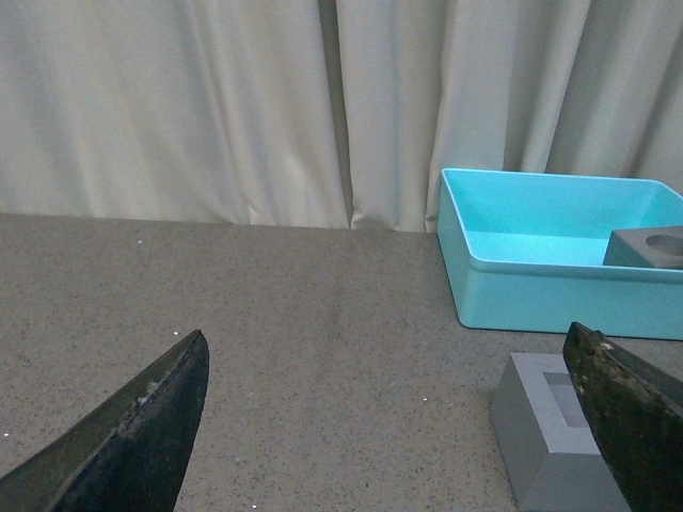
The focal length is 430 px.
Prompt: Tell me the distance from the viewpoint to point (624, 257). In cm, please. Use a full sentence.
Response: From the lens, point (624, 257) is about 50.7 cm away.

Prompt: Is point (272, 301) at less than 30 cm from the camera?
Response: no

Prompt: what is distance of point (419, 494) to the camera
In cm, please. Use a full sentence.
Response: Point (419, 494) appears at a camera distance of 32.8 cm.

